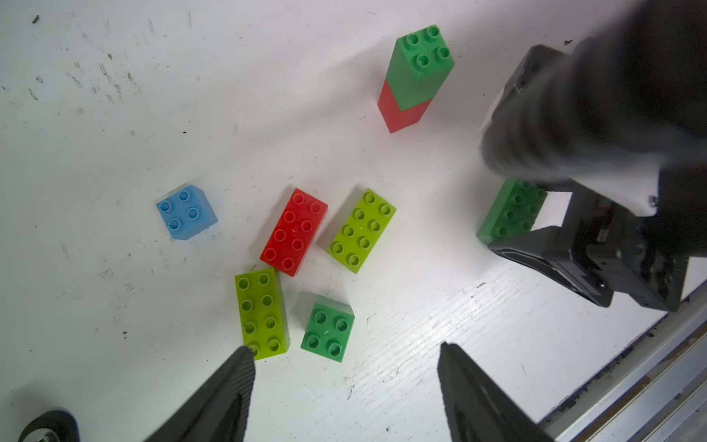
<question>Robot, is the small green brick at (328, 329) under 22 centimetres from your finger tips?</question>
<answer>Yep.</answer>
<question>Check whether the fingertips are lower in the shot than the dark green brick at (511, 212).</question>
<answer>Yep.</answer>
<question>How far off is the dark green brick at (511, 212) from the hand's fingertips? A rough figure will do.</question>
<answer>19 centimetres.</answer>
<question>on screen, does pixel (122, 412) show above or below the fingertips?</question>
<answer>Below.</answer>
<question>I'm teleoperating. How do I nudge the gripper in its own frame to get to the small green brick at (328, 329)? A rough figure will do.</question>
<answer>Left: 2 centimetres, down: 6 centimetres and forward: 6 centimetres.</answer>
